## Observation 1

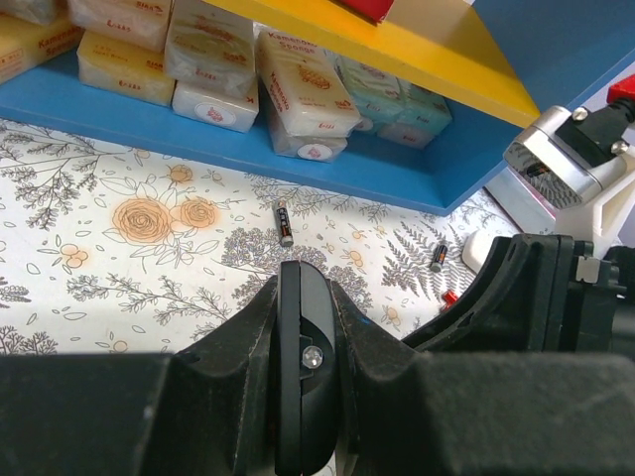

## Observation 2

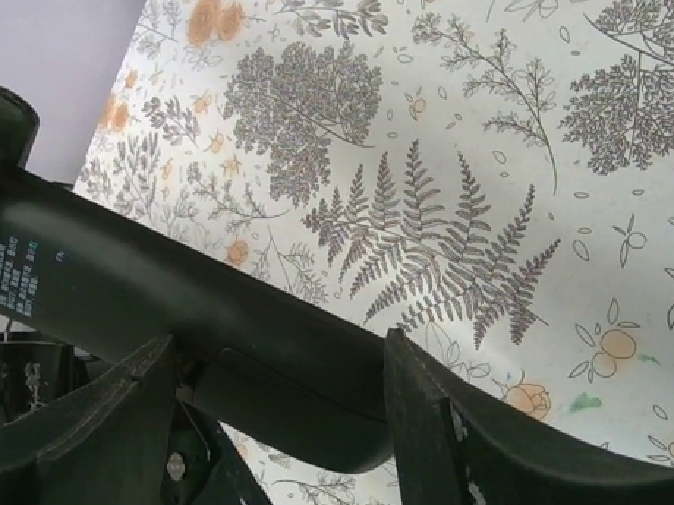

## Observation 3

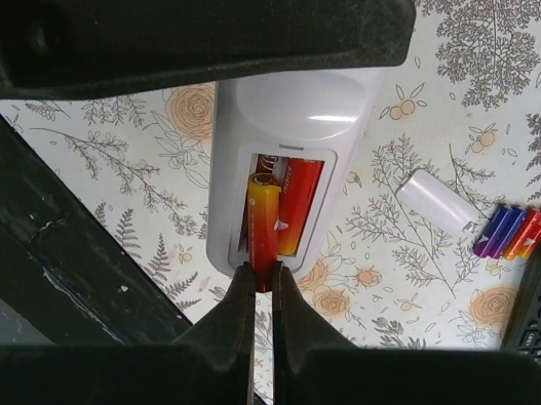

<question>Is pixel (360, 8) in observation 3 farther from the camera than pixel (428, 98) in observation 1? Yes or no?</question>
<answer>no</answer>
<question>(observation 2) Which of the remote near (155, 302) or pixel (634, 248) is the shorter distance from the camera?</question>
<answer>the remote near (155, 302)</answer>
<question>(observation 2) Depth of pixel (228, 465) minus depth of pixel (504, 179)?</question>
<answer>10.0 cm</answer>
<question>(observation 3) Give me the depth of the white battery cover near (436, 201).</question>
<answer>28.7 cm</answer>
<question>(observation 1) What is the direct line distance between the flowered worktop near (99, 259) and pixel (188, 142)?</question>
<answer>12.2 cm</answer>
